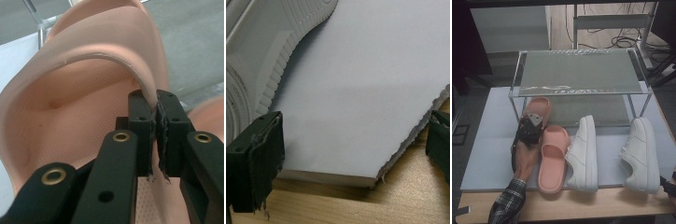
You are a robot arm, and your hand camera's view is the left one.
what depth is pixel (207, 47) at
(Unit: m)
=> About 0.22 meters.
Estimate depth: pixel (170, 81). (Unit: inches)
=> About 8 inches.
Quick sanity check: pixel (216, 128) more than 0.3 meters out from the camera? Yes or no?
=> No
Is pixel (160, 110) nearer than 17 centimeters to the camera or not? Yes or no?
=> Yes
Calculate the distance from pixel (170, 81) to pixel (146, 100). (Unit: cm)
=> Estimated: 11 centimeters.
